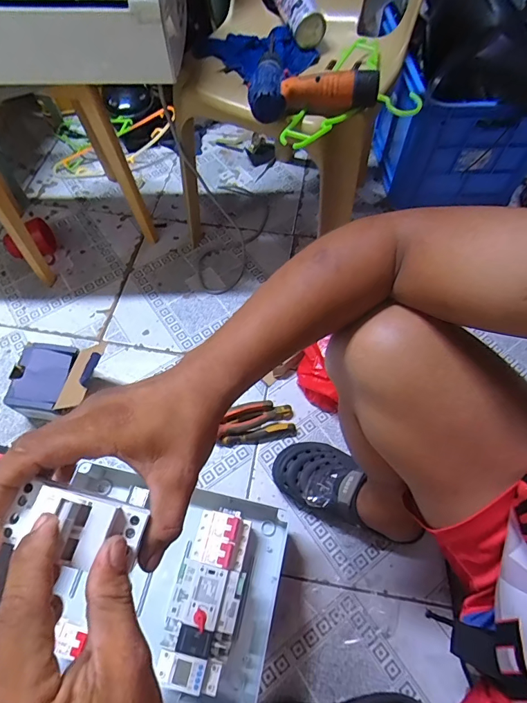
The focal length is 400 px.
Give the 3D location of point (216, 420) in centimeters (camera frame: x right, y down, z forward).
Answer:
(-3.4, 5.0, 29.2)

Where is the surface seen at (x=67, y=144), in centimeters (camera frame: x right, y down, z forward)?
(-63.0, -66.3, 128.7)

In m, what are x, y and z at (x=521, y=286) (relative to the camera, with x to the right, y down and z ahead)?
(0.178, -0.045, 0.276)

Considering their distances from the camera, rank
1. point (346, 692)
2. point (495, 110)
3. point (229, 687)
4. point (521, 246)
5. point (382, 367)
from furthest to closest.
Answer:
point (495, 110) → point (346, 692) → point (229, 687) → point (382, 367) → point (521, 246)

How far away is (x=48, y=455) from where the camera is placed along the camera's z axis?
233 mm

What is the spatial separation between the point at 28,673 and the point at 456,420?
0.335 metres

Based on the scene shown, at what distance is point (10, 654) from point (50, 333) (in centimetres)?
87.7

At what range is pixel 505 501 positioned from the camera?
1.285 ft

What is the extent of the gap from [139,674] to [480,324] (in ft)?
1.055

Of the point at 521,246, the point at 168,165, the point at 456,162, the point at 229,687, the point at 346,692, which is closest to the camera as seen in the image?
the point at 521,246

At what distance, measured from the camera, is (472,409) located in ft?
1.159

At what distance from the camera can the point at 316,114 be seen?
655mm

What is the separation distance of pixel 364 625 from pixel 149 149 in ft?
4.555

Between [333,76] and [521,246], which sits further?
[333,76]

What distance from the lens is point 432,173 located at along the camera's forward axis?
1.028 metres

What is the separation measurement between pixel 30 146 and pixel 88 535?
1575 mm

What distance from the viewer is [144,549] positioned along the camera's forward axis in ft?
0.834

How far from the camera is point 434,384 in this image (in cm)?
34.6

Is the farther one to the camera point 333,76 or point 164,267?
point 164,267

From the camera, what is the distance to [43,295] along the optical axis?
100.1cm

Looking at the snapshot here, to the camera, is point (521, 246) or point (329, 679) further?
point (329, 679)

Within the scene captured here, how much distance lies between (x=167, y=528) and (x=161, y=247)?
933mm

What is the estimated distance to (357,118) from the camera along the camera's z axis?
2.192ft
